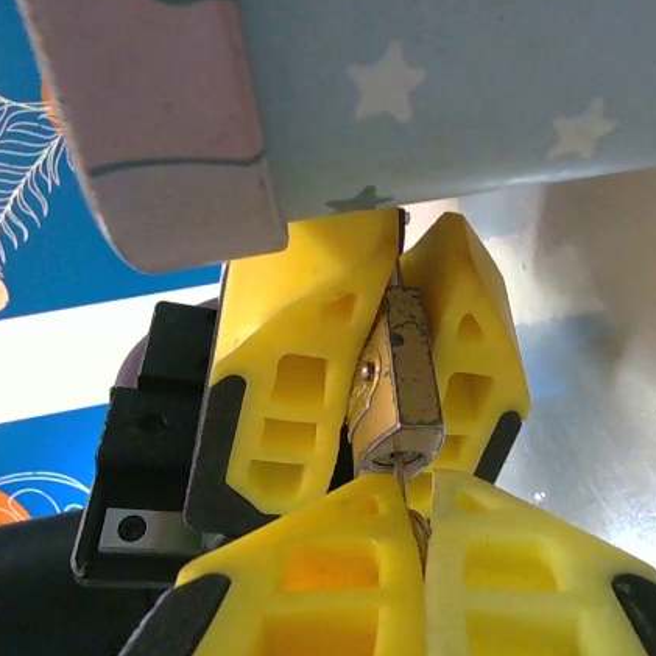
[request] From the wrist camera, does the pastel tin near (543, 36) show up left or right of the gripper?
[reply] Right.
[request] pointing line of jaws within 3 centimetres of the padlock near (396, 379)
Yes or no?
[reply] Yes.
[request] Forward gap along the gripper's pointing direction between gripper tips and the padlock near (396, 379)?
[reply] Around 1.1 centimetres.
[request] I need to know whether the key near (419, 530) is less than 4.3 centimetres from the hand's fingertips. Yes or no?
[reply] Yes.
